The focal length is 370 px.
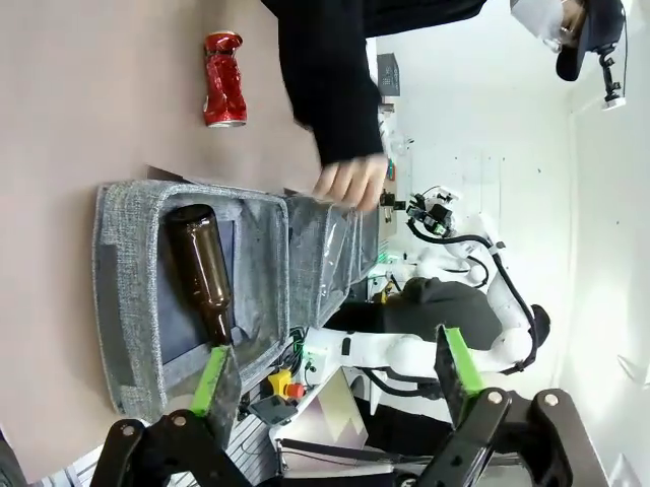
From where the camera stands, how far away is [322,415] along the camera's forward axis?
114.6 centimetres

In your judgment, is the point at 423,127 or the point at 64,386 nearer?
the point at 64,386

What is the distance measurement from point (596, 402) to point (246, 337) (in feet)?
9.889

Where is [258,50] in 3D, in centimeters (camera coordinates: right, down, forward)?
(-11.1, -33.3, 54.9)

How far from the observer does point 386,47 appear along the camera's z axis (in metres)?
2.913

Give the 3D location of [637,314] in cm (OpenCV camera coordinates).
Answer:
(208.0, 43.4, 178.8)

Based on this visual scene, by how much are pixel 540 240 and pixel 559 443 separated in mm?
3807

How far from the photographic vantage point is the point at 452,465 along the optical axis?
0.073 meters

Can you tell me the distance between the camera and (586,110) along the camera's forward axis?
8.286ft

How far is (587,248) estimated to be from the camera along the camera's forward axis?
267.6 cm

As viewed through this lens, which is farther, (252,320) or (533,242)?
(533,242)

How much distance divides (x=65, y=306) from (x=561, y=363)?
3.993 meters

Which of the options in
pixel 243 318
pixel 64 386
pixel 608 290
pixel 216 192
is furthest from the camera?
pixel 608 290

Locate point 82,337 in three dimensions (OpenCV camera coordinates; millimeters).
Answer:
(-212, 78, 268)

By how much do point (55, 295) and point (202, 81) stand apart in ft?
1.027

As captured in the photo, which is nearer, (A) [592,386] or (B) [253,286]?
(B) [253,286]

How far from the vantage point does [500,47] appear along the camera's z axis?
8.141 ft

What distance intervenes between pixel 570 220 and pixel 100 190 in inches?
151.62

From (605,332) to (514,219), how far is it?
1.495 meters

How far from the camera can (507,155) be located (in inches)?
129.73

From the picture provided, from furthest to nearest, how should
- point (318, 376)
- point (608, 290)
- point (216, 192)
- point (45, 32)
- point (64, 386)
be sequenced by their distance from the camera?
point (608, 290) > point (318, 376) > point (216, 192) > point (64, 386) > point (45, 32)

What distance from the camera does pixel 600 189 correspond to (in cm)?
240.2

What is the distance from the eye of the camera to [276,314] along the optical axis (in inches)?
21.09
